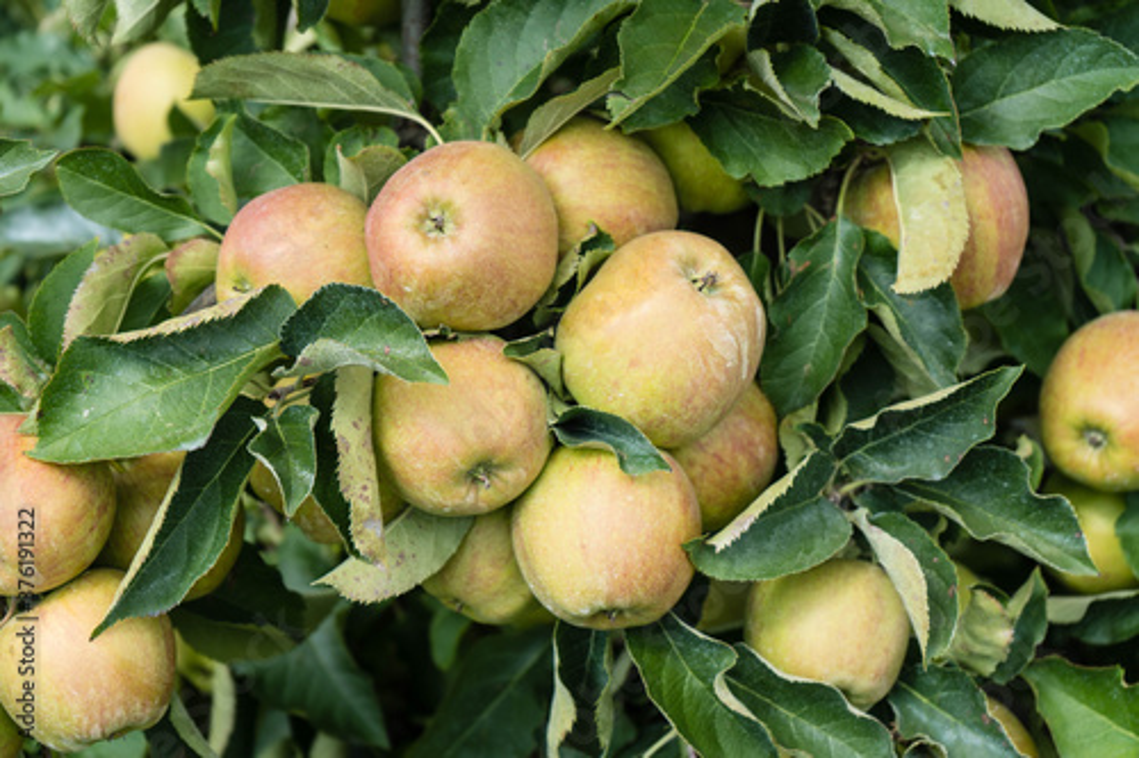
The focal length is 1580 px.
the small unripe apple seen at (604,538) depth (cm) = 56
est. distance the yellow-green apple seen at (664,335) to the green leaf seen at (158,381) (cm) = 18
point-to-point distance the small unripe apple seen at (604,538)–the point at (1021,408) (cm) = 28
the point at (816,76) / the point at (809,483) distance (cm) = 15
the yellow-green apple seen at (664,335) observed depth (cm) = 56
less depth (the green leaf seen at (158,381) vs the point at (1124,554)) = green leaf seen at (158,381)
